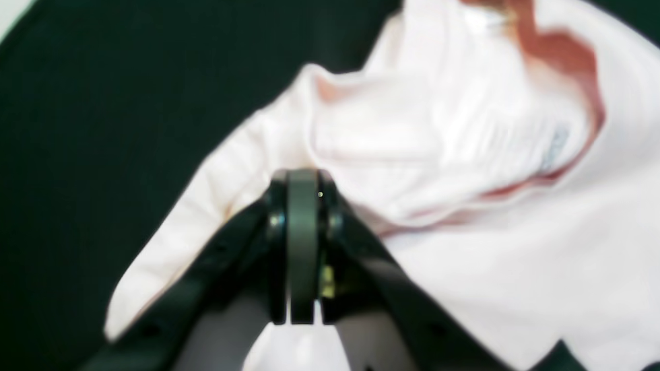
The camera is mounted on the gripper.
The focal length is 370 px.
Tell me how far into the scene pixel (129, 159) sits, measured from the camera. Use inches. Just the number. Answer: 7.7
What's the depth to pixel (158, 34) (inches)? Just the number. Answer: 8.1
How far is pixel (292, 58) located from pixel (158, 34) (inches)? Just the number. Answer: 3.2
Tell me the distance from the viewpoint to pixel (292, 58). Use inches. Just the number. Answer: 7.7
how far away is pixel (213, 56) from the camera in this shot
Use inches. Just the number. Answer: 7.9
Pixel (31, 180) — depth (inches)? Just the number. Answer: 7.9
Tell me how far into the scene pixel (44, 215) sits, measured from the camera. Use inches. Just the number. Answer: 7.7
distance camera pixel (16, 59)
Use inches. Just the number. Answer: 8.5
